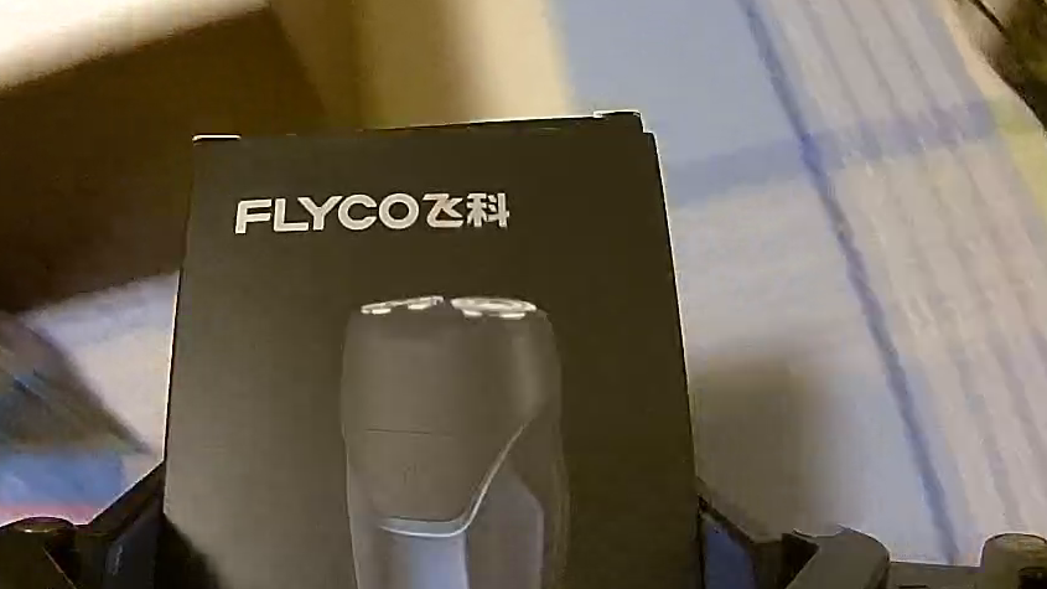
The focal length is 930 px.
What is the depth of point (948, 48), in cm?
29.8
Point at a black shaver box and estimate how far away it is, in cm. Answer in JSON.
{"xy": [433, 496], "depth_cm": 11.4}
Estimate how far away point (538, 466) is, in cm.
11.6
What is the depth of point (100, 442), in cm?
28.5
